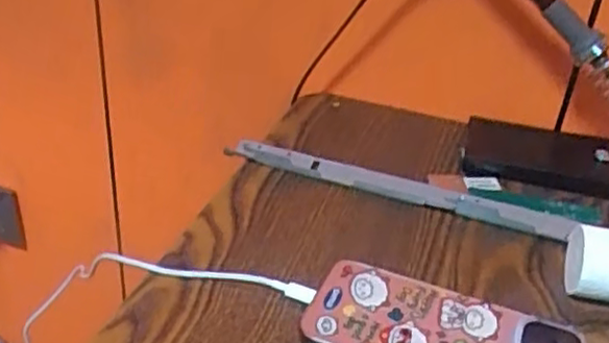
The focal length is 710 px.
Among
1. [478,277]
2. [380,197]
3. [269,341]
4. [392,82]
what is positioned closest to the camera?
[269,341]

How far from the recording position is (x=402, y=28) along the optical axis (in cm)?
51.4

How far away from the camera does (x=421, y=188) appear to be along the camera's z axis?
48.2 cm

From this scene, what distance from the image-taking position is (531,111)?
0.624 metres

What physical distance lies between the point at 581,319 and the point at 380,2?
0.794 feet

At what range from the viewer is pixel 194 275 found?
16.26 inches

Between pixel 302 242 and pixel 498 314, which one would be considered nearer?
pixel 498 314

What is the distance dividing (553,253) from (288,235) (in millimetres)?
164

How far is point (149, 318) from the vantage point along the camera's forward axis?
0.383 meters

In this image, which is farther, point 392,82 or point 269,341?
point 392,82

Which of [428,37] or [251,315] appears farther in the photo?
[428,37]

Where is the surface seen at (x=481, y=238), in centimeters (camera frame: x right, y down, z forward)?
(11.0, 4.2, 44.9)

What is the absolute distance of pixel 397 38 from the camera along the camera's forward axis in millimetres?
526

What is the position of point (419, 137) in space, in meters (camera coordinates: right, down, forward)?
(0.090, -0.027, 0.565)

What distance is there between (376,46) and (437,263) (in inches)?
7.07

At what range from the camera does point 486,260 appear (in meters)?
0.435

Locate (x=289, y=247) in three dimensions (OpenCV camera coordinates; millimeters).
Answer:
(-9, 46, 427)

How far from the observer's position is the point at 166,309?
391 mm

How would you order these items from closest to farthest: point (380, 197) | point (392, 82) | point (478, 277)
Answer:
point (478, 277)
point (380, 197)
point (392, 82)

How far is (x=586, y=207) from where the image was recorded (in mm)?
481

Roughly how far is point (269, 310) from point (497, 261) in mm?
143

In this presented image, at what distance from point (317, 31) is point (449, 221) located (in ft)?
0.783

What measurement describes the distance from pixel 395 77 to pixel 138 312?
29.3 cm
